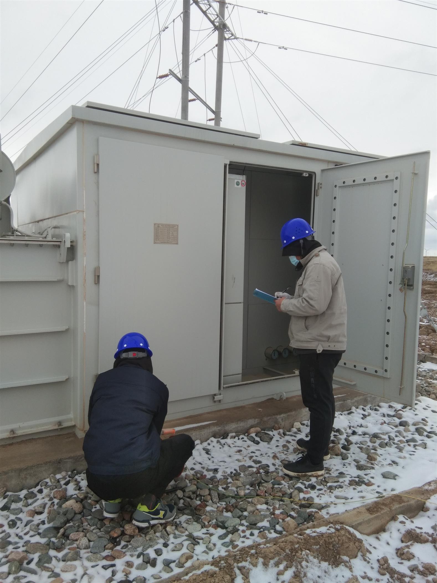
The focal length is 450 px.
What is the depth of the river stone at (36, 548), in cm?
241.2
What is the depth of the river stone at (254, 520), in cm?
272.5
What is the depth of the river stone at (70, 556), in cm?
235.4
